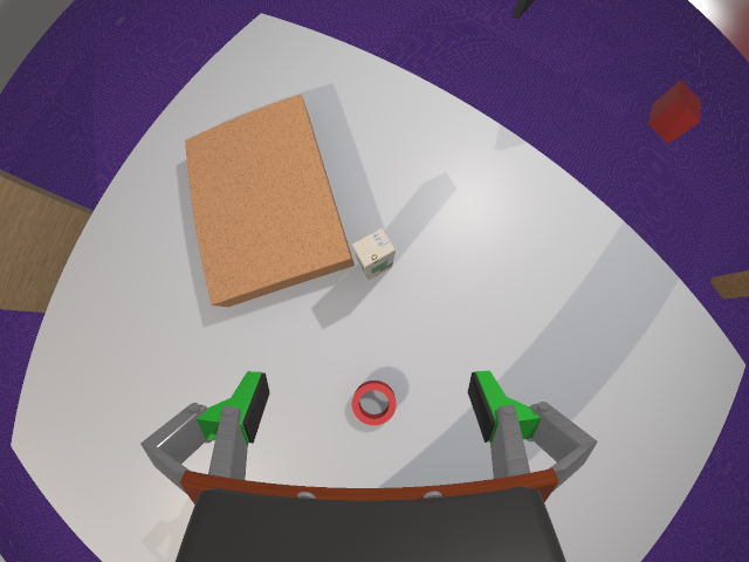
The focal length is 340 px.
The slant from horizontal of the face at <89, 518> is 0 deg.
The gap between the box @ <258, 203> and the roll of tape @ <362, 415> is 5 inches.
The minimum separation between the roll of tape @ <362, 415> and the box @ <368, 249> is 4 inches.
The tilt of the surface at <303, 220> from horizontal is 0 deg.
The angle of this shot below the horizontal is 83 deg.
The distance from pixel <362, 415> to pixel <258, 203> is 10 inches.
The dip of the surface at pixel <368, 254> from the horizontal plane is 1 deg.
